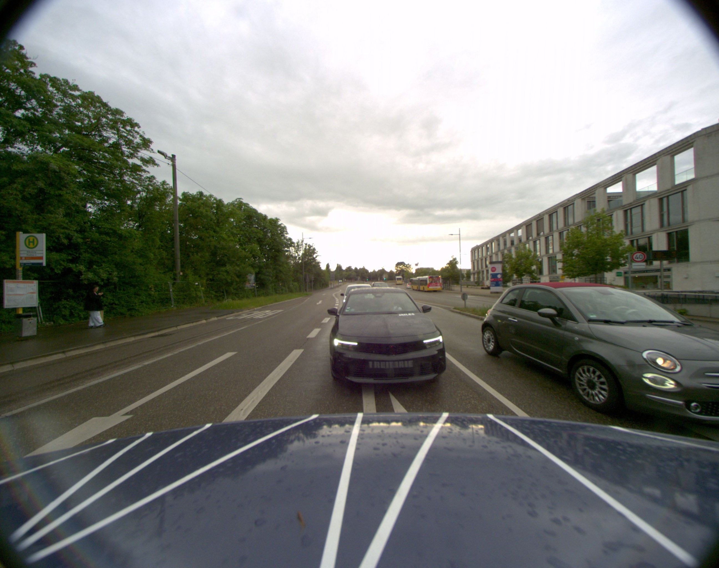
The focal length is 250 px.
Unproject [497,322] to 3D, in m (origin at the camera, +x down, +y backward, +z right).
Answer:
(0.70, -4.93, 2.66)

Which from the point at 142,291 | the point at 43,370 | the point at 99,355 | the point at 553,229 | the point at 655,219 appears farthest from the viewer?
the point at 553,229

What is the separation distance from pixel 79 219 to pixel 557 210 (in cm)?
5957

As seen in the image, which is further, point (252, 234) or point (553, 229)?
point (553, 229)

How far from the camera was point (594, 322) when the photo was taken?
4.13m

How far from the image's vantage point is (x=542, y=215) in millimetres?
49370

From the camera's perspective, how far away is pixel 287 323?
38.0 feet

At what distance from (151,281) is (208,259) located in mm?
7697

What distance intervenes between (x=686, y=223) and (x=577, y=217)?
1610 cm

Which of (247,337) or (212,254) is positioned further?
(212,254)

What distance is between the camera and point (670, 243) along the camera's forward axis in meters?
26.8

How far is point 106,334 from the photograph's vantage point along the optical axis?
9455 millimetres

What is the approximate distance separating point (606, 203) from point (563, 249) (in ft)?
85.5

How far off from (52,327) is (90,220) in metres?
5.02

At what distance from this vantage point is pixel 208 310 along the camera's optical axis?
17580 mm

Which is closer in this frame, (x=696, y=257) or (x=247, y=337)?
(x=247, y=337)

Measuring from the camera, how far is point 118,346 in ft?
26.4

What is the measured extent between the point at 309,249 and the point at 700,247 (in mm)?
55865

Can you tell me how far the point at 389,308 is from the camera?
5.42m

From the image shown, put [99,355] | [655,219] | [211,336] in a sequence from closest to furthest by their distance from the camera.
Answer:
1. [99,355]
2. [211,336]
3. [655,219]

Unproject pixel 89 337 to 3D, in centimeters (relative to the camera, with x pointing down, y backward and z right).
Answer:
(183, -917, -984)

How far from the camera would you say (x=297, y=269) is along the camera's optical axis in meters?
58.0

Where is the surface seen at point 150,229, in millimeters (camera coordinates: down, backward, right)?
(-3911, -17180, -14332)
